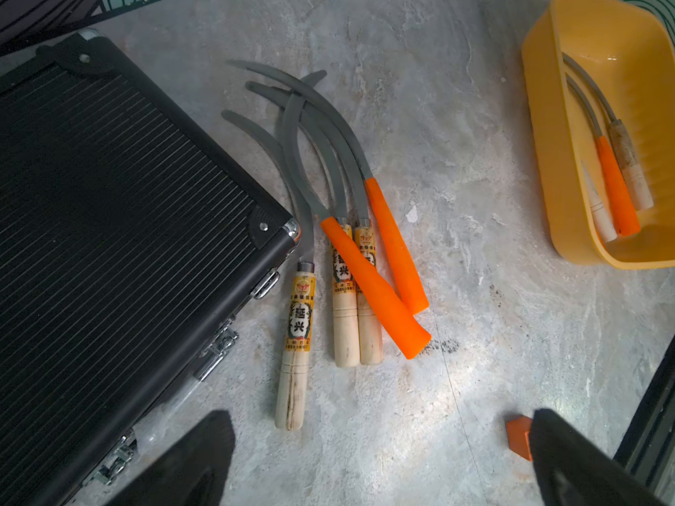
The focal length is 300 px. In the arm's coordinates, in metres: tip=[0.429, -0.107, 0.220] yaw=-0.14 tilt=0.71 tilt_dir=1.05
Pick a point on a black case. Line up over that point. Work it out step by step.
Black case: pixel (120, 236)
Where the gripper would land: (315, 344)
Gap right in the image ≈ -0.139 m
Gap up in the image ≈ 0.078 m
Image right, in the arm's axes = (cos(yaw), sin(yaw)) = (cos(-0.14), sin(-0.14)) = (0.990, -0.140)
Image up, in the arm's axes = (-sin(yaw), cos(yaw)) = (0.140, 0.990)
Move = gap right · image right + gap up · image up = -0.139 · (0.990, -0.140) + 0.078 · (0.140, 0.990) = (-0.127, 0.097) m
New position = tip + move = (0.429, -0.107) + (-0.127, 0.097) = (0.302, -0.010) m
Length of the move = √((-0.127)² + 0.097²) = 0.160 m
Lined up already (within 0.02 m)? 0.160 ≥ 0.02, so no
